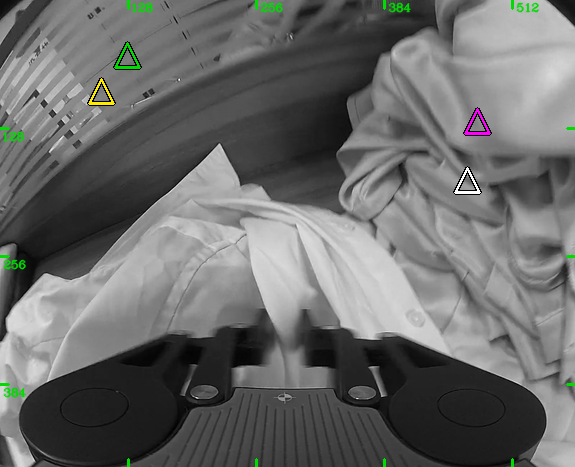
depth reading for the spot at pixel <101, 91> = 21.5 cm
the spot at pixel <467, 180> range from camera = 15.7 cm
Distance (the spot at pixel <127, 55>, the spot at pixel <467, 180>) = 34.5 cm
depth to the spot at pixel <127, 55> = 19.0 cm
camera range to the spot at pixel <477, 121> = 11.5 cm
